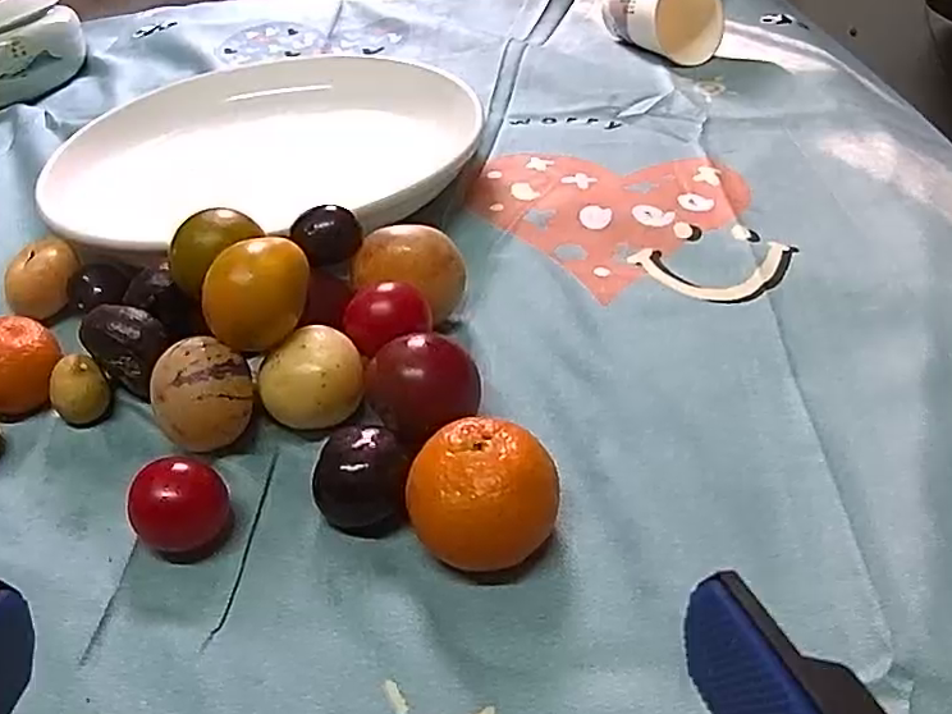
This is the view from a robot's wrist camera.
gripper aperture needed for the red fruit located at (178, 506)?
Roughly 3 centimetres.
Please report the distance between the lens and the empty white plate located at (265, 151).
Roughly 47 centimetres.
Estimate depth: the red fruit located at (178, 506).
Roughly 24 centimetres.
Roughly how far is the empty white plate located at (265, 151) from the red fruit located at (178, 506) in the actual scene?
Roughly 29 centimetres.
